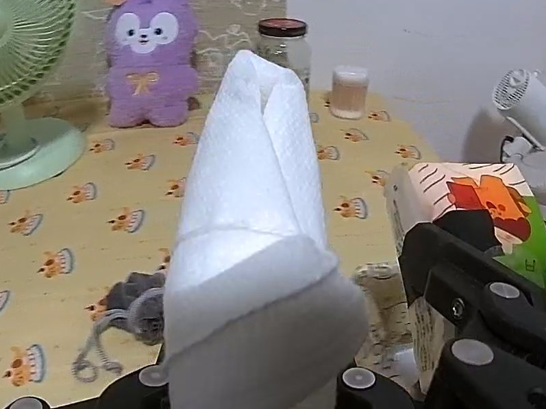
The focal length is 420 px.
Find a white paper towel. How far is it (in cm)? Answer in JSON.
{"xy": [266, 321], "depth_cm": 5.7}
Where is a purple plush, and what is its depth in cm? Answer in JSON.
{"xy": [152, 30], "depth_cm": 55.0}
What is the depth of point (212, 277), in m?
0.06
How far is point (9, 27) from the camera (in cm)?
34.3
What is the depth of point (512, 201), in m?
0.12
